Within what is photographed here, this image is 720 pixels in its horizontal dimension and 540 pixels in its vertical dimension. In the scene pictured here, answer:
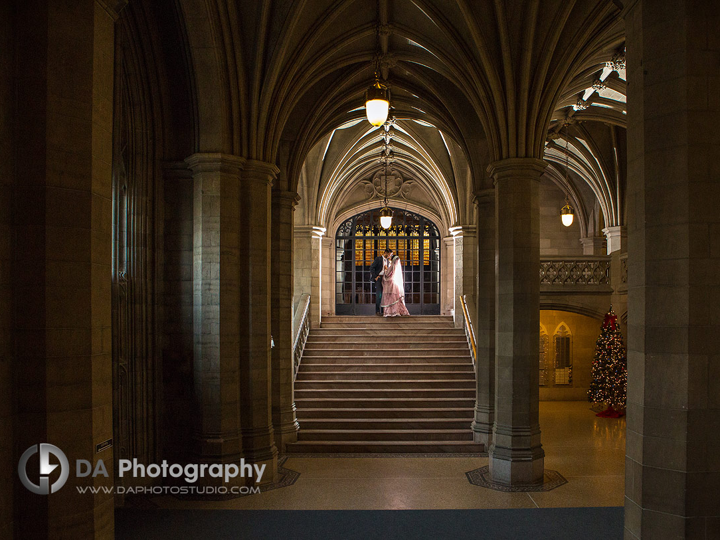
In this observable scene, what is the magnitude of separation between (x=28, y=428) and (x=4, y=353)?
1.69ft

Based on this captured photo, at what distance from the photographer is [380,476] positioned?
387 inches

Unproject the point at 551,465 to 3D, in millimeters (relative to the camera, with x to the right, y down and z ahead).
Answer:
(3484, 3549, 10411)

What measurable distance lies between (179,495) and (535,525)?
5.05 meters

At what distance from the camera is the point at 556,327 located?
19.1 meters

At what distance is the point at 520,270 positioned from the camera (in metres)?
9.17

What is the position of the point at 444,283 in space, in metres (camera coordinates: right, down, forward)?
(3.50, 0.57, 23.78)

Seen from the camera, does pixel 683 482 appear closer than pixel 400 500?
Yes

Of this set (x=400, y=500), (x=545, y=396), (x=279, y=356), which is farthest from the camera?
(x=545, y=396)

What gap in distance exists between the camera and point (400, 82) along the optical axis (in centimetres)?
1260

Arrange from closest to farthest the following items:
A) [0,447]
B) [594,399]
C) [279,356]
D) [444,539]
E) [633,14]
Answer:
[0,447] → [633,14] → [444,539] → [279,356] → [594,399]

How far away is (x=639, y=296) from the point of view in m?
4.38

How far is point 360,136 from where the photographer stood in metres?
17.4

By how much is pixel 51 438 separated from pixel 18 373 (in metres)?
0.48

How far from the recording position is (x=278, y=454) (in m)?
11.4

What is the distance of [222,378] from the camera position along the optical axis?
8.48m

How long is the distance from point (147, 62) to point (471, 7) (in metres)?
4.99

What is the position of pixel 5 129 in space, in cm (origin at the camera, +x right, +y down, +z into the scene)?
(-233, -92, 387)

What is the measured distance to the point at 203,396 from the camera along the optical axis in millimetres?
8492

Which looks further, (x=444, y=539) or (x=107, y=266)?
(x=444, y=539)

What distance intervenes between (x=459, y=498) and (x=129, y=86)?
780 centimetres

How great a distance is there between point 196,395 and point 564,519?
537 centimetres
